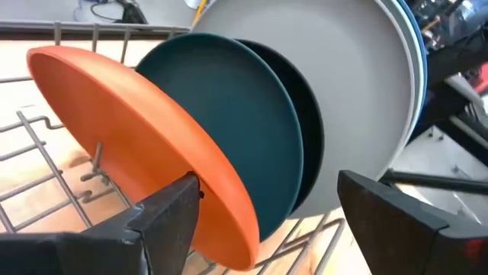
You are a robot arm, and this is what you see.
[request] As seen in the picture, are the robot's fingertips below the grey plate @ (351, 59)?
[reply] yep
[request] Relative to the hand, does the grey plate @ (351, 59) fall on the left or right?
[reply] right
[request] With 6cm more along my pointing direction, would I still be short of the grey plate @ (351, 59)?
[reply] yep
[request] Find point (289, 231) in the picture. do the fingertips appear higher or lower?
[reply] higher
